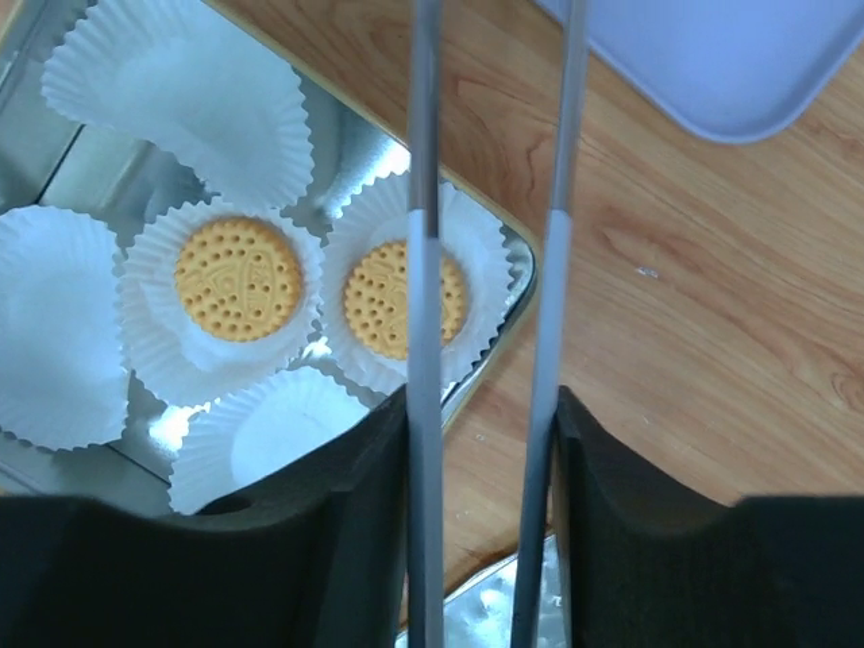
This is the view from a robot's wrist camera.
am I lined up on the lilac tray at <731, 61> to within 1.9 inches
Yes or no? No
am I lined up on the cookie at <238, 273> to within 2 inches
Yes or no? No
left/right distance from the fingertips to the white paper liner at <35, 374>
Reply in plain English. The left/right displacement of the white paper liner at <35, 374> relative to the tool tip is 7.4 inches to the left.
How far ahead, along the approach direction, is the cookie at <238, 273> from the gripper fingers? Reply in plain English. Counting only the direction the gripper points, the cookie at <238, 273> is ahead of the jaw tips by 3.2 inches.
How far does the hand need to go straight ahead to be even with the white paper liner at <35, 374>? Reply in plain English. Along the tool axis, the white paper liner at <35, 374> sits beyond the tool tip by 2.1 inches.
